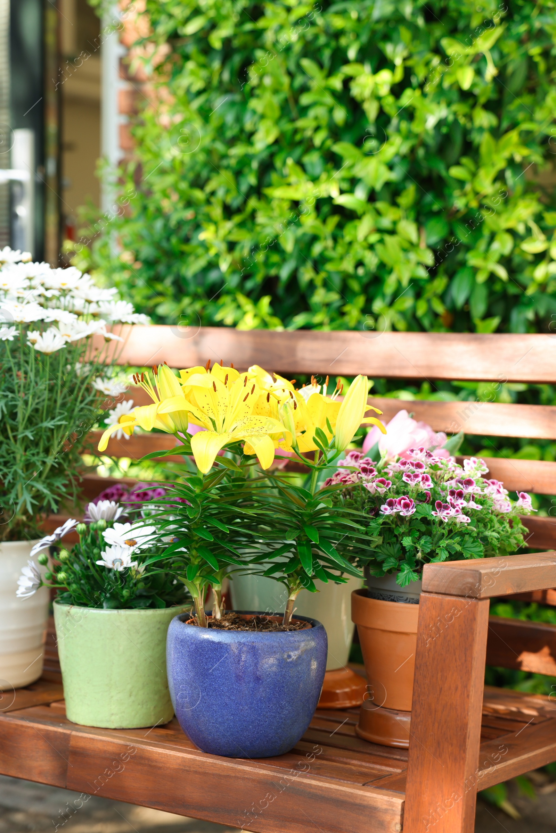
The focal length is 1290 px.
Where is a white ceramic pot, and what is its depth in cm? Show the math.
Location: (305, 606)
Opposite edges: (230, 581), (352, 627)
Apparent size = sqrt((352 - 230)**2 + (627 - 581)**2) = 130 px
Actual size ~ 16.8 cm
Depth = focal length * actual size / apparent size = 1290 * 16.8 / 130 = 166.7 cm
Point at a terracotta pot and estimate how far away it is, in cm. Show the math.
Location: (387, 666)
Opposite edges: (383, 601), (389, 744)
Apparent size = sqrt((389 - 383)**2 + (744 - 601)**2) = 143 px
Actual size ~ 16.8 cm
Depth = focal length * actual size / apparent size = 1290 * 16.8 / 143 = 151.6 cm
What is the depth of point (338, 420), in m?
1.424
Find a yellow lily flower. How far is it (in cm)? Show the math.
Location: (225, 415)
Opposite edges: (180, 375), (274, 455)
Apparent size = sqrt((274 - 180)**2 + (455 - 375)**2) = 123 px
Actual size ~ 13.5 cm
Depth = focal length * actual size / apparent size = 1290 * 13.5 / 123 = 141.6 cm
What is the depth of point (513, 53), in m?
2.076
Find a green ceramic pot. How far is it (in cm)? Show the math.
Location: (114, 665)
Opposite edges: (92, 608), (138, 726)
Apparent size = sqrt((138 - 92)**2 + (726 - 608)**2) = 127 px
Actual size ~ 15.0 cm
Depth = focal length * actual size / apparent size = 1290 * 15.0 / 127 = 152.4 cm
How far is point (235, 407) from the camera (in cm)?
141.3
